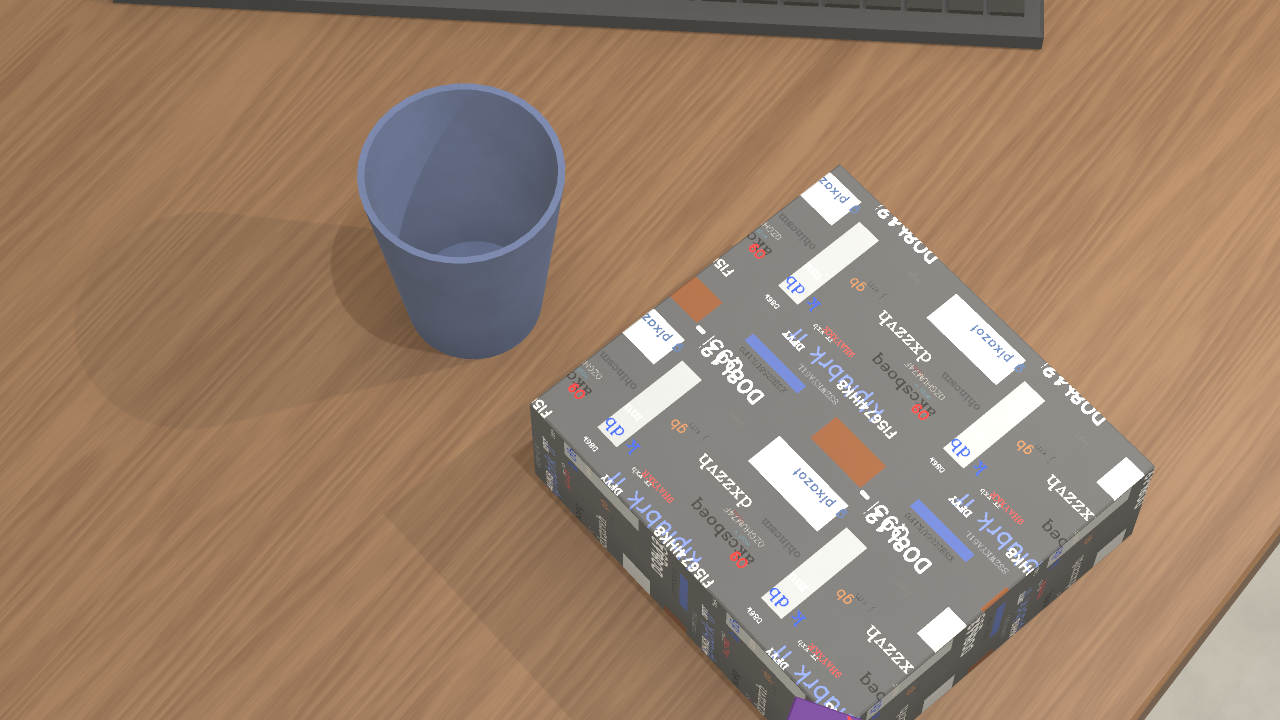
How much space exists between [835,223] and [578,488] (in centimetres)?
15.7

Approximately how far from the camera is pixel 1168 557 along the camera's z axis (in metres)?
1.325

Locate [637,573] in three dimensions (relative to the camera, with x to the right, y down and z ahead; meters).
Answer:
(-0.001, 0.090, 1.311)

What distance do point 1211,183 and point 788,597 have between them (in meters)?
0.314

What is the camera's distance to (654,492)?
49.70 inches

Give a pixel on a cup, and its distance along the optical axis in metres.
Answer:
[465,204], 1.368 metres

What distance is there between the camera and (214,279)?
1387 millimetres

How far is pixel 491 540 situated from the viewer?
52.34 inches

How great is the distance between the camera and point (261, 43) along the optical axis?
4.736 ft

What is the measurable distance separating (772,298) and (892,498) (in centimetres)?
10.4

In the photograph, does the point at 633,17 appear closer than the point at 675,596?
No

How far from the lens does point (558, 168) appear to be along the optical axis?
1.283 m

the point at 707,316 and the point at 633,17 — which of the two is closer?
the point at 707,316

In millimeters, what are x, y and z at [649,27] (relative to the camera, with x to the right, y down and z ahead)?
(4, -155, 1442)

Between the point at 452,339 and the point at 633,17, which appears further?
the point at 633,17

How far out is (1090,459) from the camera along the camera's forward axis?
1269 mm

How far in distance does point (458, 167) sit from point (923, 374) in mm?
224

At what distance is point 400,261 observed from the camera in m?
1.284
